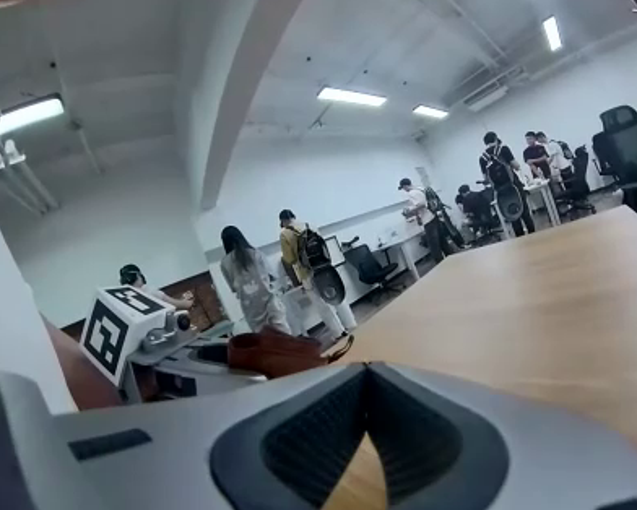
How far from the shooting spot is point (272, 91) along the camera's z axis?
2.798 m

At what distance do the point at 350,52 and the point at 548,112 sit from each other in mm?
3909

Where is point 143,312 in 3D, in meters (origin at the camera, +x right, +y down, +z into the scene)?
(-0.162, 0.053, 0.208)

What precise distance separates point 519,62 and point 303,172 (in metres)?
4.568

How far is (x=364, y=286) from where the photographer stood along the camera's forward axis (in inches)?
144.63

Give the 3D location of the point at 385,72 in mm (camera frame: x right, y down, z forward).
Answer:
(927, -2779, 3077)

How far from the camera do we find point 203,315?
2.601m

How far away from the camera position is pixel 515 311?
41.5 cm

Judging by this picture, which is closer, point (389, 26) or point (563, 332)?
point (563, 332)

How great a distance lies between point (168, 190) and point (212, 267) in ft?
3.511

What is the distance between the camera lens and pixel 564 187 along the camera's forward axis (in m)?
2.690

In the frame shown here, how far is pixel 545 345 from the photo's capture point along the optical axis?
0.278 m

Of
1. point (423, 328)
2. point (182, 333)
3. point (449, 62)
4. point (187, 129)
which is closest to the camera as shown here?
point (182, 333)

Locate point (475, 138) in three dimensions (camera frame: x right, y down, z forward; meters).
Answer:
(3.239, -2.483, 4.190)

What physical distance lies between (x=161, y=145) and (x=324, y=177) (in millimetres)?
2302

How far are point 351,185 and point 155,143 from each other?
2886mm

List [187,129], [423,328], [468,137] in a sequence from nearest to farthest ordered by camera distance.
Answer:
[423,328] < [187,129] < [468,137]

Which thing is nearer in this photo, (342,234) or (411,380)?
(411,380)

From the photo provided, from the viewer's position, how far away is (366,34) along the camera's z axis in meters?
2.283

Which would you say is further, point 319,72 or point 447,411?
point 319,72

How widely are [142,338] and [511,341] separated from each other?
51.8cm

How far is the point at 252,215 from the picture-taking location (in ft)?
10.390

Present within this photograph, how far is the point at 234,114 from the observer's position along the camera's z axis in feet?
4.395
